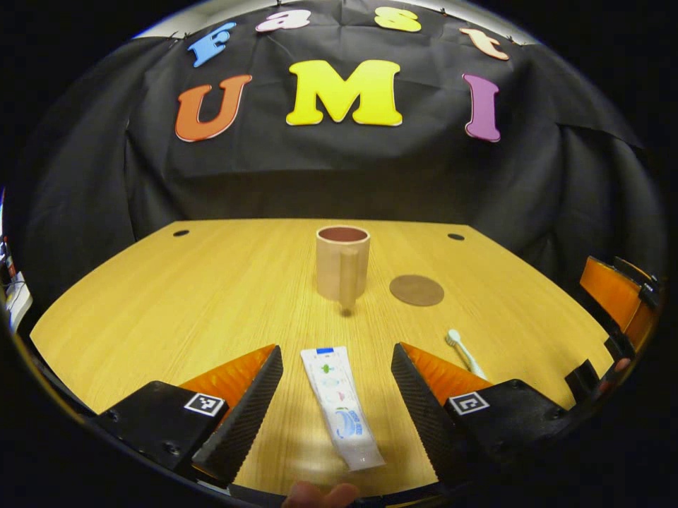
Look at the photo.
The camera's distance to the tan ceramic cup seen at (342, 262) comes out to 25.0 cm.
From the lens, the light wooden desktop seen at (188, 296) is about 28.2 cm away.
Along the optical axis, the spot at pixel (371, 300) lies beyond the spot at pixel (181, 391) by 24.1 cm.
